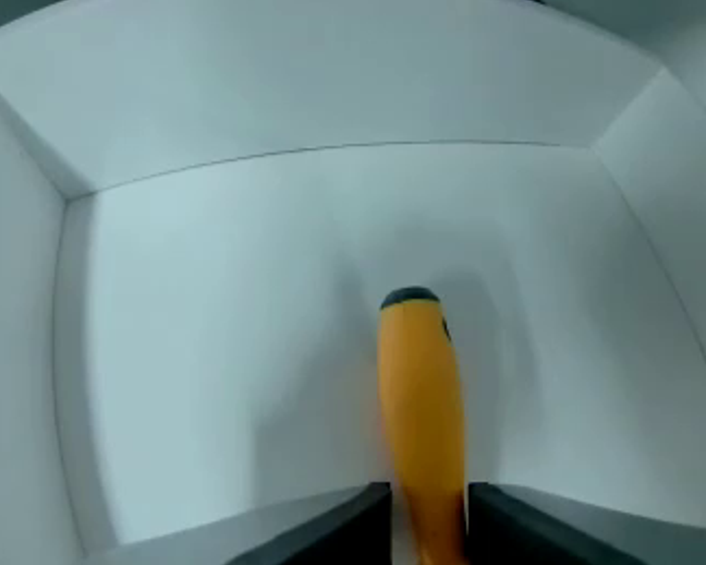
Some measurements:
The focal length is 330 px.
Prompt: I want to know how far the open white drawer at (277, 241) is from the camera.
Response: 13.2 cm

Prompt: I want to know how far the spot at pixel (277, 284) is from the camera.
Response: 12.4 cm

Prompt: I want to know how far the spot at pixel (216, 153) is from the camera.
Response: 14.1 cm

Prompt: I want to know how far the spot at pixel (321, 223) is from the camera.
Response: 13.7 cm

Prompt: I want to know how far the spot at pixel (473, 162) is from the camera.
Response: 16.0 cm

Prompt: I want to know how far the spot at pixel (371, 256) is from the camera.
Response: 13.2 cm

